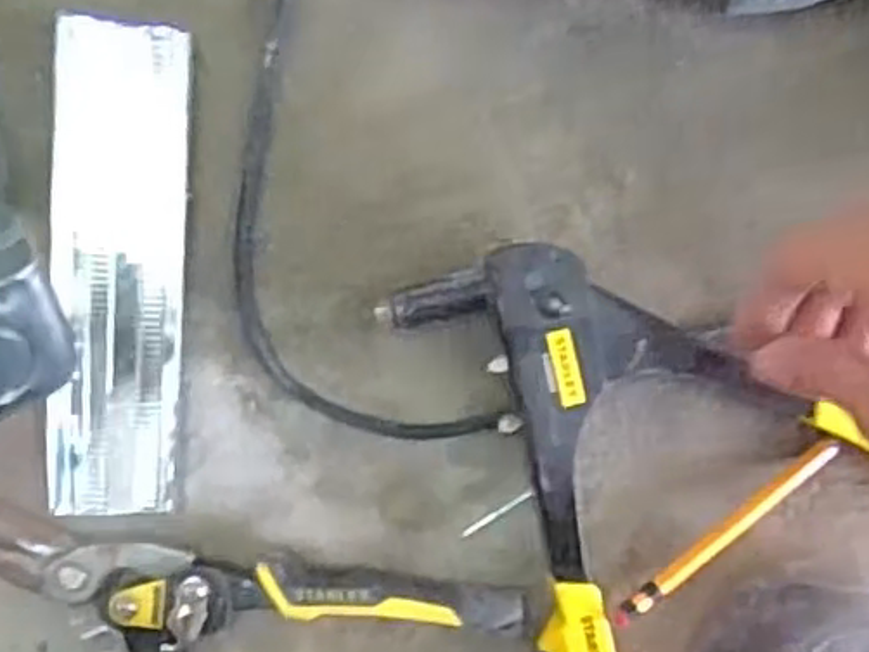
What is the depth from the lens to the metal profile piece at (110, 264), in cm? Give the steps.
Opposite edges: (126, 23), (110, 517)
Actual size across the line of sight ≈ 20.7 cm
Size in the image = √((126 - 110)² + (517 - 23)²) = 494 px
Focal length ≈ 1070 px
Distance from the camera = focal length · actual size / size in the image = 1070 · 20.7 / 494 = 44.8 cm
